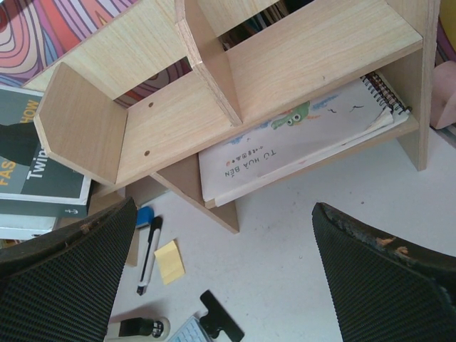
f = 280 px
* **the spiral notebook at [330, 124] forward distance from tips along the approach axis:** 21.6 centimetres.
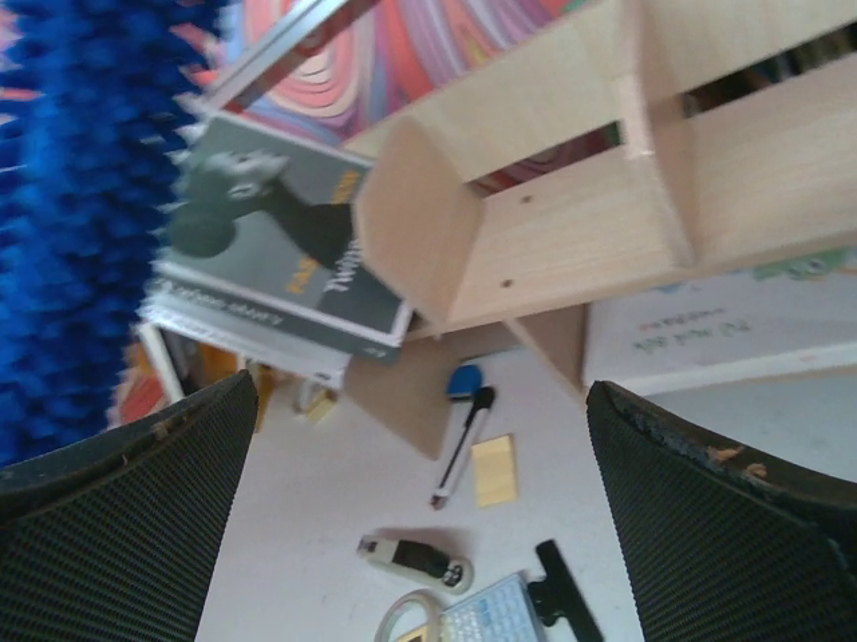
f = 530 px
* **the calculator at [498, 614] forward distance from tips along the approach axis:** 2.8 centimetres.
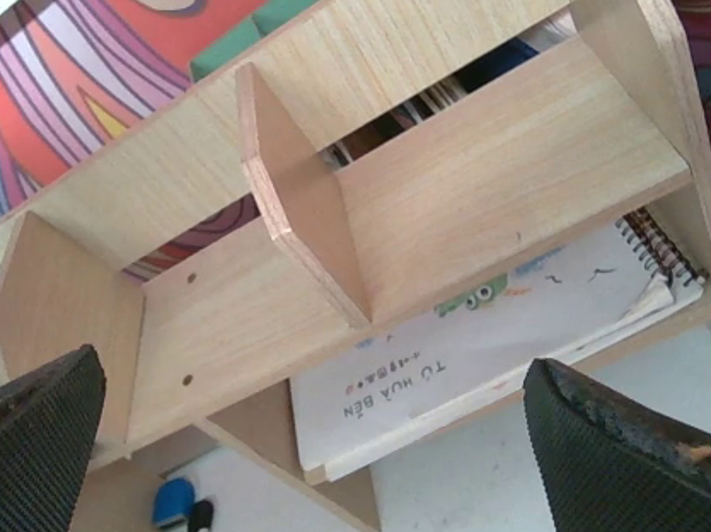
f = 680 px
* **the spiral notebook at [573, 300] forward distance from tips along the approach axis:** 20.1 centimetres.
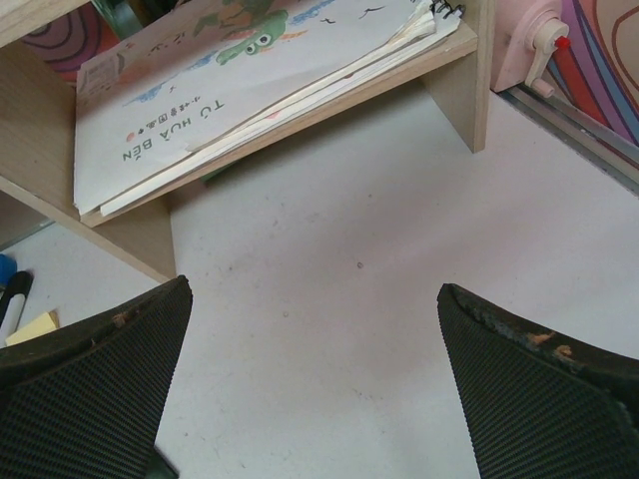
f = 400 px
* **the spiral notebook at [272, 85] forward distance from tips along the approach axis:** 17.6 centimetres.
